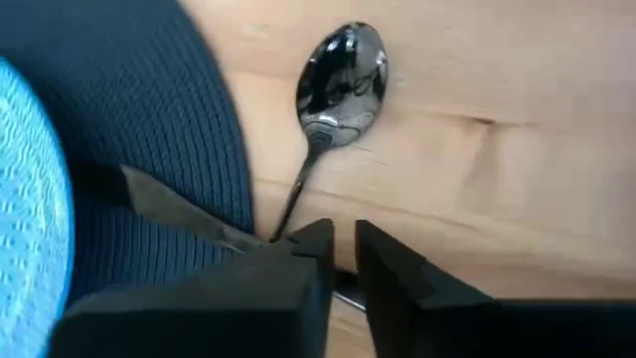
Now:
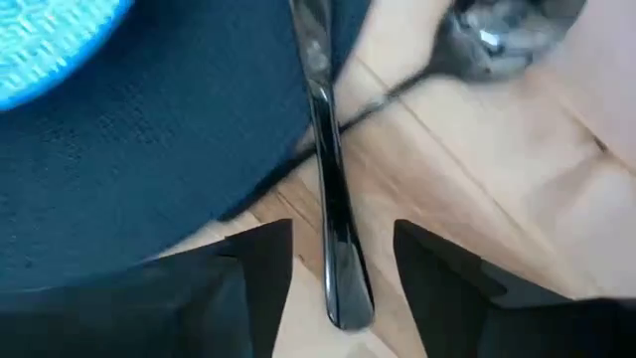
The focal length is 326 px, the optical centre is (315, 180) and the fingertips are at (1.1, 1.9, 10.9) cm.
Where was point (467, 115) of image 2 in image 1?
[364, 166]
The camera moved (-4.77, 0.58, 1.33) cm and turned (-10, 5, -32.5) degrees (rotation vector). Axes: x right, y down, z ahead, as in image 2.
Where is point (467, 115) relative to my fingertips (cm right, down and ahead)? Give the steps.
In image 1: (364, 166)
Lens distortion: small
With the camera's turn undone = (364, 166) rotated by (10, -5, 32.5) degrees = (353, 133)
Disparity in x = 353 - 467 = -114 px
Pixels from centre = 353 - 315 = 38 px
Depth = (focal length · move right - pixels from centre · move ahead) / disparity = (326 · (-4.77) - 38 · 1.33) / (-114) = (-1555.02 - 50.54) / (-114) = -1605.56 / (-114) = 14.1 cm
Right of the camera = (x - centre x) · depth / focal length = (467 - 315) · 14.1 / 326 = 6.6 cm
Down from the camera = (y - centre y) · depth / focal length = (115 - 180) · 14.1 / 326 = -2.8 cm
Offset = (right, down, depth) - fingertips = (6.6, -2.8, 14.1) - (1.1, 1.9, 10.9) = (5.5, -4.7, 3.2) cm
Between the fingers? no
